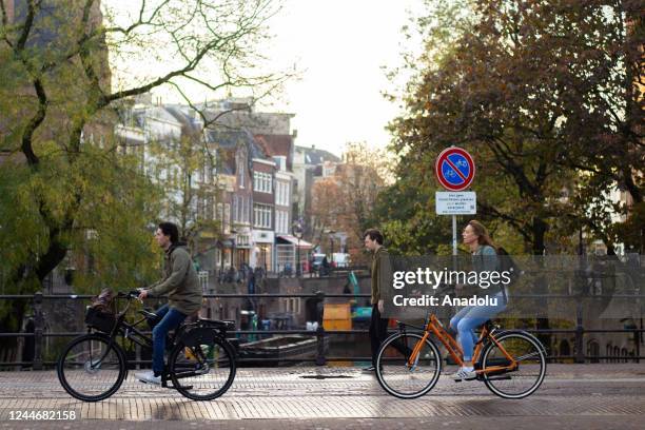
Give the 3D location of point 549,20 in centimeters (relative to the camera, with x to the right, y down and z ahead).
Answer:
(530, -454, 2925)

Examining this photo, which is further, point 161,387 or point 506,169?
point 506,169

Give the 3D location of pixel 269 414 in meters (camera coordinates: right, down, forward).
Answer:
(-0.48, 1.78, 11.20)

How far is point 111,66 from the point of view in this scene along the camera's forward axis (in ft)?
90.5

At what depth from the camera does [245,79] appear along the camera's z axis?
28.4 meters

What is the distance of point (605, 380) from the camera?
49.3 ft

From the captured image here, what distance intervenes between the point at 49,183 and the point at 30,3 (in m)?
4.28

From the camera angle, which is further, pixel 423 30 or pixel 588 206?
pixel 423 30

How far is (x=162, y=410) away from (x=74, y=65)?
16709mm

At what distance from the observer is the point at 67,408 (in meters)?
11.5

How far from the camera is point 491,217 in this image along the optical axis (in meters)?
38.0

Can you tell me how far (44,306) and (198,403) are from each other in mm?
17086

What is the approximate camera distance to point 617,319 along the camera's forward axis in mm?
24438

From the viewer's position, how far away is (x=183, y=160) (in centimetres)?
5434

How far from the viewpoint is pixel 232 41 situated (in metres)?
28.1

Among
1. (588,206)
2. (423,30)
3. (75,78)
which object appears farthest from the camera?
(423,30)

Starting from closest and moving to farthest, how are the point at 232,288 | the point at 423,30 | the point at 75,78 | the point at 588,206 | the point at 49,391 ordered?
the point at 49,391, the point at 75,78, the point at 588,206, the point at 423,30, the point at 232,288

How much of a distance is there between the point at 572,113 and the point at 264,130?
7.73 metres

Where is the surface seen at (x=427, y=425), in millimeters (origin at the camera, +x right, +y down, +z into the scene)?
(875, 1754, 10461)

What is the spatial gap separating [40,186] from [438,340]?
1499cm

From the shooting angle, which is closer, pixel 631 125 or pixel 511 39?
pixel 631 125

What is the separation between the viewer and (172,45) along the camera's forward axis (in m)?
28.0

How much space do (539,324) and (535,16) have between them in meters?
7.36
